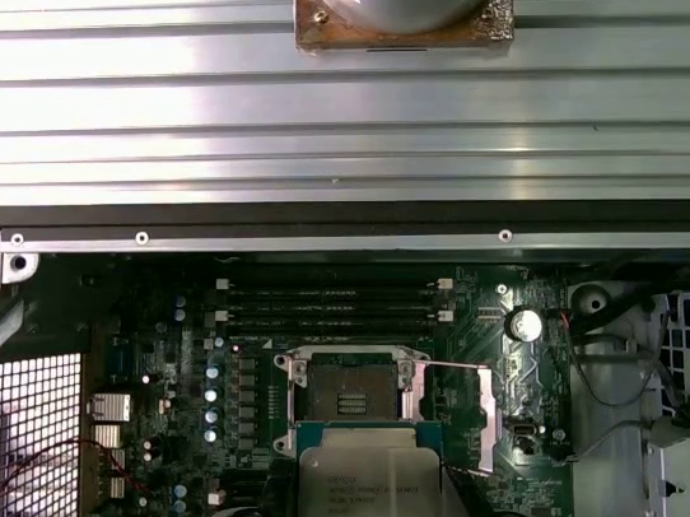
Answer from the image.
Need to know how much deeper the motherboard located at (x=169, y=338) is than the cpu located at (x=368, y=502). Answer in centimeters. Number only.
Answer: 18.8
